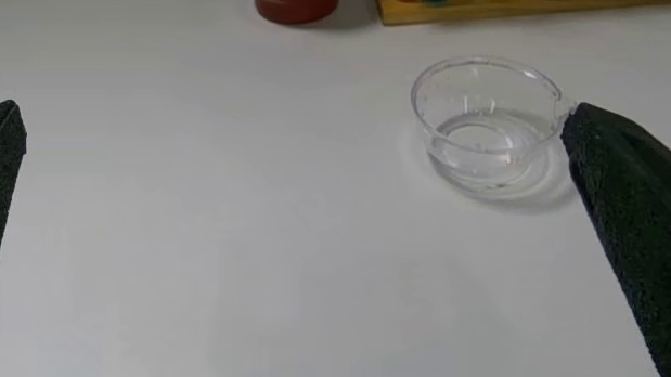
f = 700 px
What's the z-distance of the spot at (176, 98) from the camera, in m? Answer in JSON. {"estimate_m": 0.481}
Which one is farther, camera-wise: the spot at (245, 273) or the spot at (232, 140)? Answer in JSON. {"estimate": "spot at (232, 140)"}
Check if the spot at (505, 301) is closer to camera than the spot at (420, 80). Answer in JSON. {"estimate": true}
